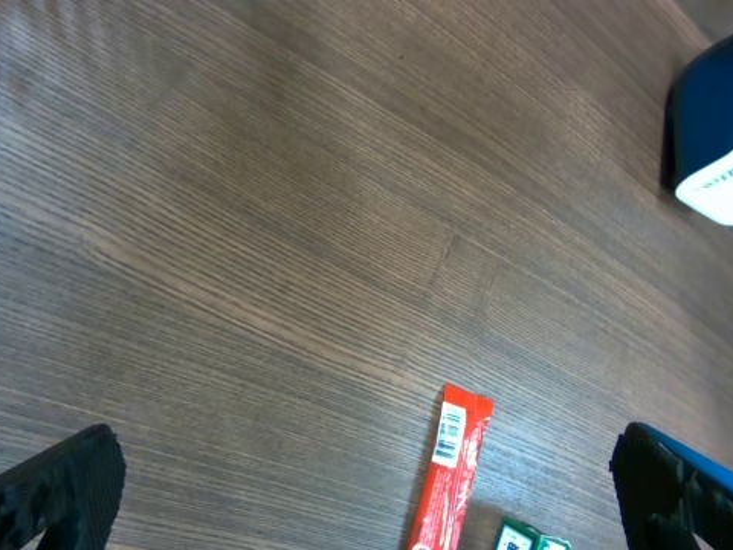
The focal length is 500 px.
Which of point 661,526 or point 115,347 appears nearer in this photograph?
point 661,526

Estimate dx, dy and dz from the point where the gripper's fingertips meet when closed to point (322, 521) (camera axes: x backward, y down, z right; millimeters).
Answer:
(-148, 88, -21)

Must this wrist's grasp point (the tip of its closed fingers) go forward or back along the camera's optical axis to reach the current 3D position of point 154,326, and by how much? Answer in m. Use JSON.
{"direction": "forward", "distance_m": 0.120}

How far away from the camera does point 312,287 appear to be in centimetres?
24.8

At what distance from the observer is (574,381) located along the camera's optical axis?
0.326 meters

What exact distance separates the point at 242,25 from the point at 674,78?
1.147 feet

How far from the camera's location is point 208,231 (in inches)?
8.98

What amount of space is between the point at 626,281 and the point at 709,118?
0.125 m

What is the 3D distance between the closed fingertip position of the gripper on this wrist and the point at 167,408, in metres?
0.151

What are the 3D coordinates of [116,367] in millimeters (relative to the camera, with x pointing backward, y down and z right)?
(-208, 39, -105)

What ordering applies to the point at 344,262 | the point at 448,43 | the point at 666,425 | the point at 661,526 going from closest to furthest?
the point at 661,526
the point at 344,262
the point at 448,43
the point at 666,425

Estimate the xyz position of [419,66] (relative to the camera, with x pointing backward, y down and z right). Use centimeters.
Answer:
(-28.6, -12.1, 3.0)

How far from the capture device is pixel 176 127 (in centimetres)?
22.5

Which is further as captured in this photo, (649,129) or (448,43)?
(649,129)

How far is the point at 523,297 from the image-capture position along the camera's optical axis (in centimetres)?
31.0

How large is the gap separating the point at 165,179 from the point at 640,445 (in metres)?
0.206

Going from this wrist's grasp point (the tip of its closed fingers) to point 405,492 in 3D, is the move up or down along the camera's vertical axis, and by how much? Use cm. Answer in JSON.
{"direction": "down", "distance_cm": 8.3}

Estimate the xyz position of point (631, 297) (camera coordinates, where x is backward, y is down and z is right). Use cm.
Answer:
(-35.7, 1.6, 19.3)

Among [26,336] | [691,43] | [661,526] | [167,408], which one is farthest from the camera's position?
[691,43]

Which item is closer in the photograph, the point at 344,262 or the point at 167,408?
the point at 167,408

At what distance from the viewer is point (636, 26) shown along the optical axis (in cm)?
37.9

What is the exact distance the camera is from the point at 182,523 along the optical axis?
0.216 meters

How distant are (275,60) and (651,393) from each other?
34.0 centimetres

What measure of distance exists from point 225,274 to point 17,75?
114 mm

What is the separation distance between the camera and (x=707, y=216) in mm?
376

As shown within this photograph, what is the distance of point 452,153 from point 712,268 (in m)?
0.269

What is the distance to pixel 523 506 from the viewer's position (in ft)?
0.986
